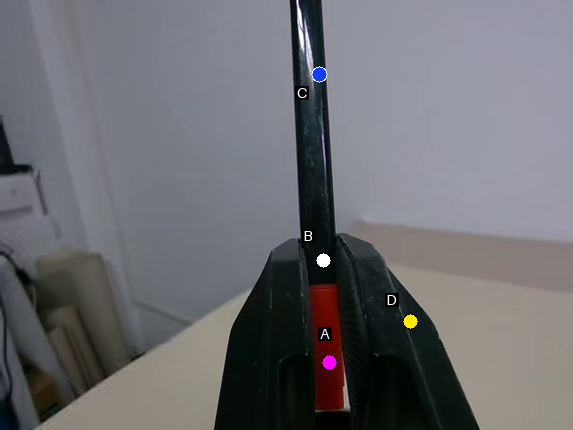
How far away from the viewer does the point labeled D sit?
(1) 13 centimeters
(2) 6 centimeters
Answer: 2
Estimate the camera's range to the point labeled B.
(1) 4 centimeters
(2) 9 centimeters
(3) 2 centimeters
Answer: 2
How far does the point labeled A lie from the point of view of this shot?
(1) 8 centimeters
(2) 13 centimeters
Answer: 1
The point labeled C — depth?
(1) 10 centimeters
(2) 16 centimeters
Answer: 1
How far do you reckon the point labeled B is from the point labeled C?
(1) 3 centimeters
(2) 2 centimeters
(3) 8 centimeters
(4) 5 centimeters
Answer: 4
